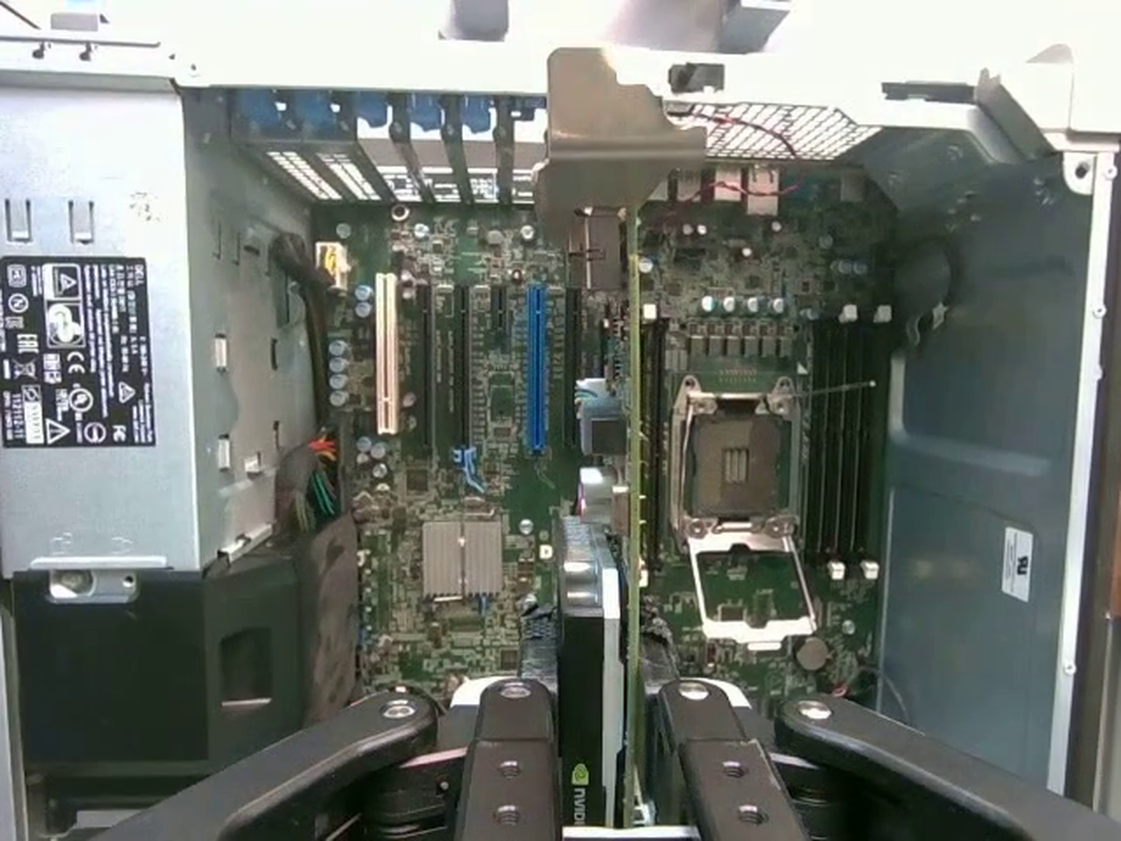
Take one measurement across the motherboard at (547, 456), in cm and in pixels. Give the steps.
Actual span: about 30.9 cm
Edges: (346, 469), (881, 436)
Span in the image = sqrt((881 - 346)^2 + (469 - 436)^2) = 536 px
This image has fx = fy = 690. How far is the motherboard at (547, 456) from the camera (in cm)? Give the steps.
Distance from the camera = focal length * actual span / span in the image = 690 * 30.9 / 536 = 39.8 cm
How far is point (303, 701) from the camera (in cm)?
28.6
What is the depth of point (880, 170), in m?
0.332
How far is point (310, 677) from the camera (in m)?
0.291
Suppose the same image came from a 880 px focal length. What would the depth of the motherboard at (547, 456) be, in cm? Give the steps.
Distance from the camera = focal length * actual span / span in the image = 880 * 30.9 / 536 = 50.7 cm
